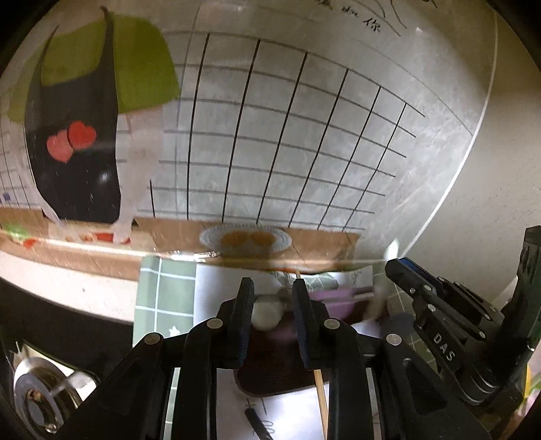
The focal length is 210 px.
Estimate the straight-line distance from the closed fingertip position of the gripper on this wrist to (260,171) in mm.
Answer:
115

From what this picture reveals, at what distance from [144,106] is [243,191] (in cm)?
13.2

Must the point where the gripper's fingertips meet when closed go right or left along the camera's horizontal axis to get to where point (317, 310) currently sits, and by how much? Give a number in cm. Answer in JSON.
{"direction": "right", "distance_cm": 2.1}

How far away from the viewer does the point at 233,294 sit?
0.26 metres

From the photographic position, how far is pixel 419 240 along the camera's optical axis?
32.5 centimetres

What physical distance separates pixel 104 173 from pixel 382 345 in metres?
0.26

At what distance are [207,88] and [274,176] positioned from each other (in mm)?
109

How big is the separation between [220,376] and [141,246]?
19.4 cm

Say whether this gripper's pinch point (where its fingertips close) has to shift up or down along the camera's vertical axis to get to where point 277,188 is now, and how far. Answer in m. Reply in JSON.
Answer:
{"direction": "up", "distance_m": 0.077}

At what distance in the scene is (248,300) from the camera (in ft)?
0.30

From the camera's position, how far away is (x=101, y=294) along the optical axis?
22.5 cm

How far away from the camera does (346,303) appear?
0.21 m

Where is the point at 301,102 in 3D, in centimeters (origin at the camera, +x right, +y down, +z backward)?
(2.6, -11.1, -15.7)

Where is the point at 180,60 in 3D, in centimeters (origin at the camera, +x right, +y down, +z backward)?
(-7.2, -13.4, -11.3)

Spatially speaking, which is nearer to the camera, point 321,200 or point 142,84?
point 142,84

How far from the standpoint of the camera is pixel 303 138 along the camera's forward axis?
7.19 inches

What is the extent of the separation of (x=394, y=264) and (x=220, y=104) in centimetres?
20.7

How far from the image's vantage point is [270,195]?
22.2cm

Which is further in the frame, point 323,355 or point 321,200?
point 321,200

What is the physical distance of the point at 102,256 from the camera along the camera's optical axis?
0.22 meters

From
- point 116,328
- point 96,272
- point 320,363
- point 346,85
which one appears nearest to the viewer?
point 320,363

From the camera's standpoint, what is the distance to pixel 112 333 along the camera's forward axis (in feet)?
0.62

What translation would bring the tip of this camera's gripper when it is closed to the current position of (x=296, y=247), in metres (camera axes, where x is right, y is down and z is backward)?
(0.035, -0.009, -0.155)

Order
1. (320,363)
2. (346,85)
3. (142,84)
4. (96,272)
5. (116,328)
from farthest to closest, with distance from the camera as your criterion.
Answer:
(96,272) > (116,328) > (346,85) > (142,84) > (320,363)

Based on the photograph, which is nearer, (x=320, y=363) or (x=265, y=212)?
(x=320, y=363)

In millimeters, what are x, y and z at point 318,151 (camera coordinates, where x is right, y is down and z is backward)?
(47, -77, -194)

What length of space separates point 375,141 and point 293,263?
0.20 meters
